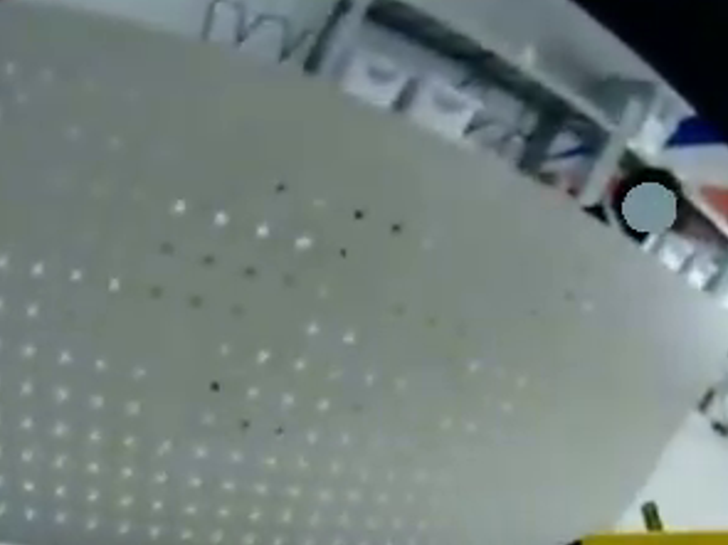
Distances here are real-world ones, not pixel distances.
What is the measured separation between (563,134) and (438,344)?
3038mm

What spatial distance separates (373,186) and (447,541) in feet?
1.094

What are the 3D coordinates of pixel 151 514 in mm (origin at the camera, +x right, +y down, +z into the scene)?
(-167, 161, 337)

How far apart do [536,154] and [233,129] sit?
3024 millimetres

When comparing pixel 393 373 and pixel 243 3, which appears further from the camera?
pixel 243 3

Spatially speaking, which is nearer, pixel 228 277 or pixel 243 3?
pixel 228 277

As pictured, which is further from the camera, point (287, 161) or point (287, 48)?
point (287, 48)

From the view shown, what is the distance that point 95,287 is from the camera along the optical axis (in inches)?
11.12

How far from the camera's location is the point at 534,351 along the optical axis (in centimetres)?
39.4

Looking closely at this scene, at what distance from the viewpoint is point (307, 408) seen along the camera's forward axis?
35.0 centimetres

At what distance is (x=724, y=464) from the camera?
1.229 meters

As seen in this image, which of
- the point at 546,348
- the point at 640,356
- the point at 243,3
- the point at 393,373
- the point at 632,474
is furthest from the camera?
the point at 243,3

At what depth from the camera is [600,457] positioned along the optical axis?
47.1 cm

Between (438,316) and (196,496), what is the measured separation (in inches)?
8.53

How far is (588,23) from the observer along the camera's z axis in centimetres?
287.2

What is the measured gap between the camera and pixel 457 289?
356mm

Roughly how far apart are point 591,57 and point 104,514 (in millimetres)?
3434

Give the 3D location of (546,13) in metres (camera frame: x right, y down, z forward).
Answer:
(0.951, -1.631, 2.794)

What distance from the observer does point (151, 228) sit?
284 millimetres

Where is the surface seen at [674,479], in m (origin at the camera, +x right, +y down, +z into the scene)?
(0.682, 0.444, 0.947)

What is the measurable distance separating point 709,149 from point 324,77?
3103 millimetres

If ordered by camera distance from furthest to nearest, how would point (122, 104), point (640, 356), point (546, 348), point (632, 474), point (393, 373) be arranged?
point (632, 474) → point (640, 356) → point (546, 348) → point (393, 373) → point (122, 104)

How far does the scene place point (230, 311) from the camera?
1.029 feet
